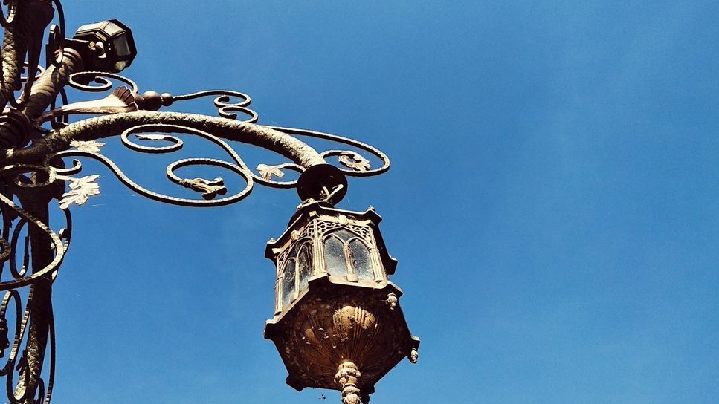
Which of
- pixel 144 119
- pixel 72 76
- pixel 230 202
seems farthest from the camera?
pixel 72 76

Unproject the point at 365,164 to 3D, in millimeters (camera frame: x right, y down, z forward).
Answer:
(29, -194, 3458)

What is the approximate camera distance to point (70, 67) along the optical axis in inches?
170

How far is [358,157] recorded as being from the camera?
137 inches

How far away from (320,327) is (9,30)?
214cm

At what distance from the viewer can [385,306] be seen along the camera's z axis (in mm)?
2311

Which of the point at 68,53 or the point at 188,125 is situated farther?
the point at 68,53

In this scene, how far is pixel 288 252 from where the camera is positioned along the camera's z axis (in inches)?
106

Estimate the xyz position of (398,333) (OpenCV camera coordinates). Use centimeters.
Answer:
(14, 46, 234)

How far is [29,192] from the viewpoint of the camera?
323 cm

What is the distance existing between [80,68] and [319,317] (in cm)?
320

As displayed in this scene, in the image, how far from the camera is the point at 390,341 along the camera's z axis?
91.8 inches

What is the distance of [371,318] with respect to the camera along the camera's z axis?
228 cm

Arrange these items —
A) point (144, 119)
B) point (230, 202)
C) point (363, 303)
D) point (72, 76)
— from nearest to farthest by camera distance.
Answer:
point (363, 303), point (230, 202), point (144, 119), point (72, 76)

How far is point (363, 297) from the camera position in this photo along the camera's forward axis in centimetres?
231

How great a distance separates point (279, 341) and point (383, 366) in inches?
14.9

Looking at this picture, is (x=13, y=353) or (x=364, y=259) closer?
(x=364, y=259)

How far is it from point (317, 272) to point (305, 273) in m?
0.14

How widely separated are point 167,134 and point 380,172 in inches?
43.3

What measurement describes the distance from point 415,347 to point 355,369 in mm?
272

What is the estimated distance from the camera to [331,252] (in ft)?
8.13

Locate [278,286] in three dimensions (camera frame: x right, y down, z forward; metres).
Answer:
(-0.33, 0.34, 2.64)

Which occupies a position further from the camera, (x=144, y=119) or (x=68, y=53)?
(x=68, y=53)
